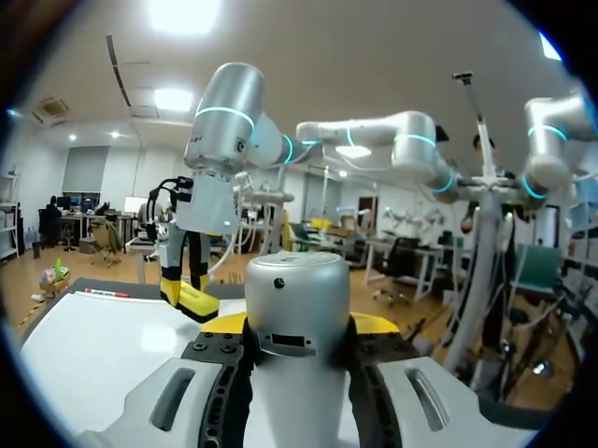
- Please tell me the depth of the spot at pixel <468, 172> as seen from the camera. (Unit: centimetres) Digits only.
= 331.7
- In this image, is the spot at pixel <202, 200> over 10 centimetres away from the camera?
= Yep.
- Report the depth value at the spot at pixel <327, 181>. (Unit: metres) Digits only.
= 4.984
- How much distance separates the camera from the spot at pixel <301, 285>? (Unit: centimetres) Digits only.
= 7.2
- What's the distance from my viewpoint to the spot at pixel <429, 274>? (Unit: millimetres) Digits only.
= 2625
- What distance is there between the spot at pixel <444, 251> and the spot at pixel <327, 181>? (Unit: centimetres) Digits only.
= 329.0
